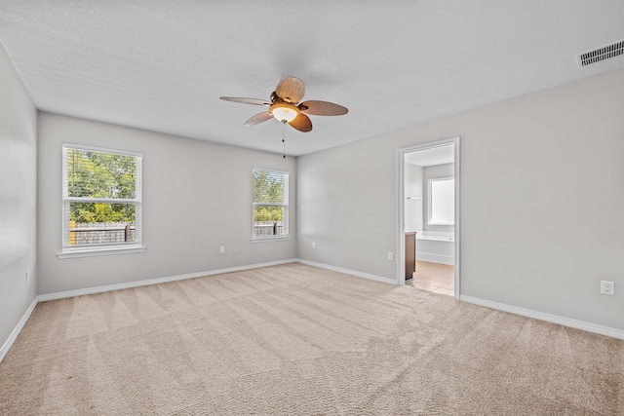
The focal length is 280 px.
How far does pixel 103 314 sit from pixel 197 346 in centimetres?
153

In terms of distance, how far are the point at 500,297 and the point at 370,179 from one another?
250 centimetres

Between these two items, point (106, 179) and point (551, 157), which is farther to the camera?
point (106, 179)

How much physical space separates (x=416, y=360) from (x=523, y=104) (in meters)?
2.95

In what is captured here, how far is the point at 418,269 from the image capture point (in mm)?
5660

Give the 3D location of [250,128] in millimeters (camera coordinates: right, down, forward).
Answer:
(-947, -1223, 4238)

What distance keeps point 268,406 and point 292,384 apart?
0.25m

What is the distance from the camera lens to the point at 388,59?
2.38 m

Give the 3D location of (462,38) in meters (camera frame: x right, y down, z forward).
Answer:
(1.13, -1.28, 2.08)

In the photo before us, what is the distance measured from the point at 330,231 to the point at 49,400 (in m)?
4.36

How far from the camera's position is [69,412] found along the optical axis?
158 centimetres

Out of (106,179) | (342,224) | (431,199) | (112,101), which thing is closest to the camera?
(112,101)

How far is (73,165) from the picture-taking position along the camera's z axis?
3797 millimetres

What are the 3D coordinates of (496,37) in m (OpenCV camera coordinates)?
(1.38, -1.28, 2.07)

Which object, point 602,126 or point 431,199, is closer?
point 602,126

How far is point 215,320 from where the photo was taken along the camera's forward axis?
2936 millimetres

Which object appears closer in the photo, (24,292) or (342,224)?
(24,292)

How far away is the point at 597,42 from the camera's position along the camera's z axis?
2.12 m

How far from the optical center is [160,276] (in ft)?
14.7

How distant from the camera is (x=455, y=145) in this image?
3.65m

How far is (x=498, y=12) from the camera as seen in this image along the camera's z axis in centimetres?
182

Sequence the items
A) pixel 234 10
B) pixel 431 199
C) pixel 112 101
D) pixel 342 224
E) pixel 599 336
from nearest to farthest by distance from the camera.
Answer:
pixel 234 10
pixel 599 336
pixel 112 101
pixel 342 224
pixel 431 199

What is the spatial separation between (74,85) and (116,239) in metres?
2.25
